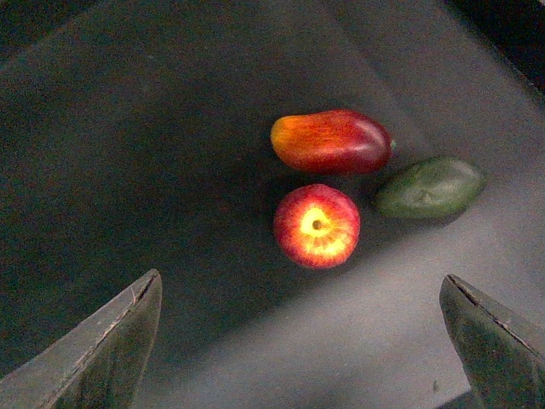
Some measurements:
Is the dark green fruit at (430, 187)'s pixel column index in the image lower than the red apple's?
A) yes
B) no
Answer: B)
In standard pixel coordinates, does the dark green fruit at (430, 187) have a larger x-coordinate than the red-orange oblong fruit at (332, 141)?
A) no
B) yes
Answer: B)
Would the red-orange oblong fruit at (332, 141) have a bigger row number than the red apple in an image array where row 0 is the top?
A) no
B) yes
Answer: A)
